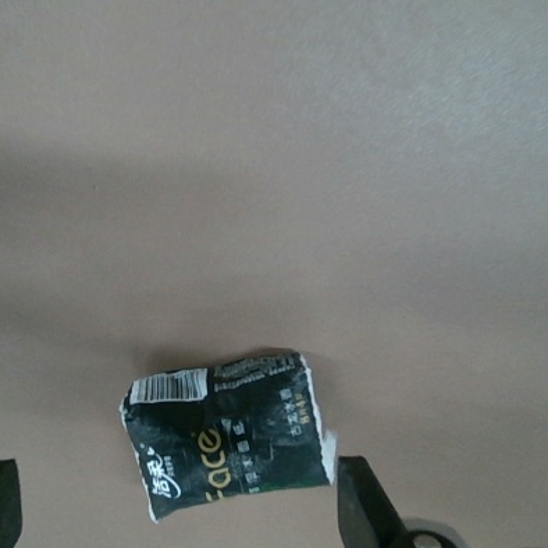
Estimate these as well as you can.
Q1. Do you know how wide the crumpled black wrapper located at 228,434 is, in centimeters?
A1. Just about 4.9cm.

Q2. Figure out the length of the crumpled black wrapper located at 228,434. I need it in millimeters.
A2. Approximately 69mm.

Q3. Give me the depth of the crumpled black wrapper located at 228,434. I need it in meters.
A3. Roughly 0.193m from the viewpoint.

